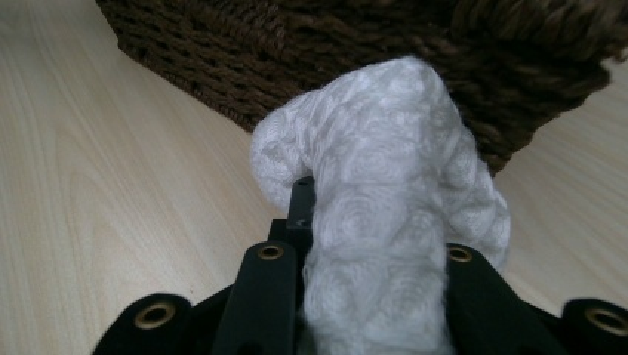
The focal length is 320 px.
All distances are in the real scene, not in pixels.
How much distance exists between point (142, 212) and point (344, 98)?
142mm

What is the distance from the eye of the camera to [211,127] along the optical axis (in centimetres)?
20.3

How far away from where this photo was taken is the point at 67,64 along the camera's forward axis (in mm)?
240

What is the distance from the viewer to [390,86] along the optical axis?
0.248 ft

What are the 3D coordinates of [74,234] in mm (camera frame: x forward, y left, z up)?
(166, 124, -30)

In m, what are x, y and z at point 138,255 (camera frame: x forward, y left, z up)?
(0.160, 0.087, -0.039)

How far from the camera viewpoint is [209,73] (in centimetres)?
18.3

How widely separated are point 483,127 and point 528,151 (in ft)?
0.455

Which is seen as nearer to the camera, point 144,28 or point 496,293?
point 496,293

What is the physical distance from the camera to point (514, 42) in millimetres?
69

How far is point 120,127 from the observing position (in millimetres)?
205

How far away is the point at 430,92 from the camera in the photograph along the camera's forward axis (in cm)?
7.5

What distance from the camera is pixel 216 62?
17.0 centimetres

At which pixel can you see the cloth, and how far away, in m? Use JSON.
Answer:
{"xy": [385, 169], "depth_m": 0.068}

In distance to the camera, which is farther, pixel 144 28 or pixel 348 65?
pixel 144 28

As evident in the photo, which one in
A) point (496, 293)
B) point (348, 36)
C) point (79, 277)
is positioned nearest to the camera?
point (496, 293)

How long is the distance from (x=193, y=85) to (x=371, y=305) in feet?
0.631

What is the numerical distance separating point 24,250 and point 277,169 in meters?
0.149
